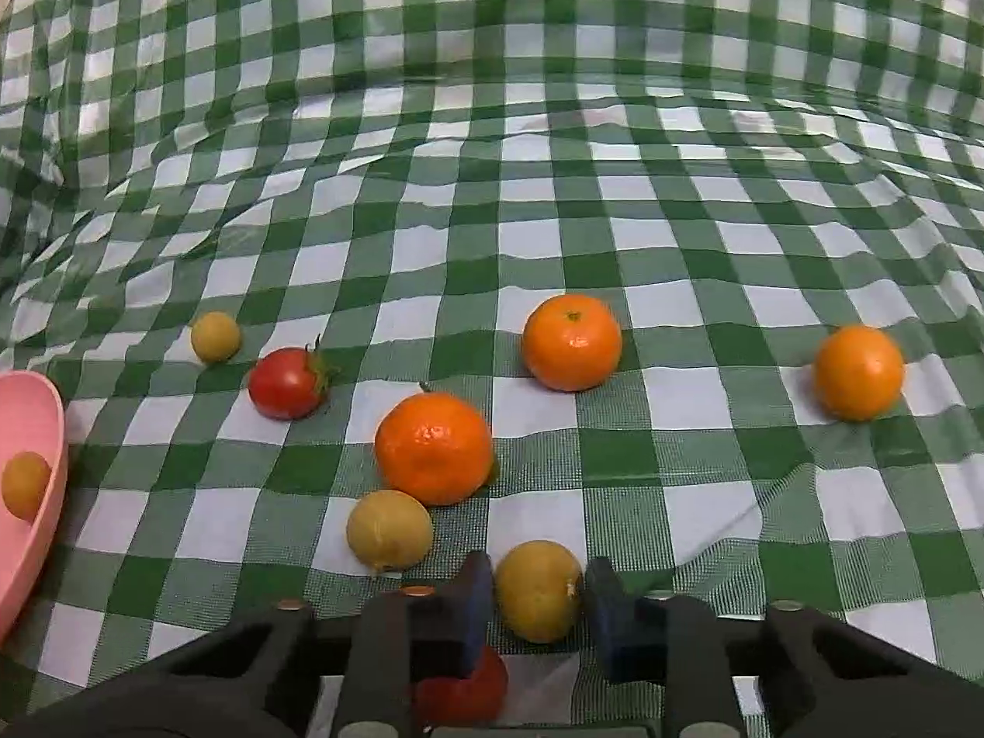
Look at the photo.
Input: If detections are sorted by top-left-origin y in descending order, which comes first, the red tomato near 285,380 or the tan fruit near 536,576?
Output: The tan fruit
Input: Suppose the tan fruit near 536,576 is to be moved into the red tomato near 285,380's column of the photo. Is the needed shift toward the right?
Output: No
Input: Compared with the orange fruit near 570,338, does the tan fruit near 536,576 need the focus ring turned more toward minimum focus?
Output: Yes
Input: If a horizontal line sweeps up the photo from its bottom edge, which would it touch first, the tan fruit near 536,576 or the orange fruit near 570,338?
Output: The tan fruit
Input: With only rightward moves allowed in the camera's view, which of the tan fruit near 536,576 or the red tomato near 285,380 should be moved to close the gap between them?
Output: The red tomato
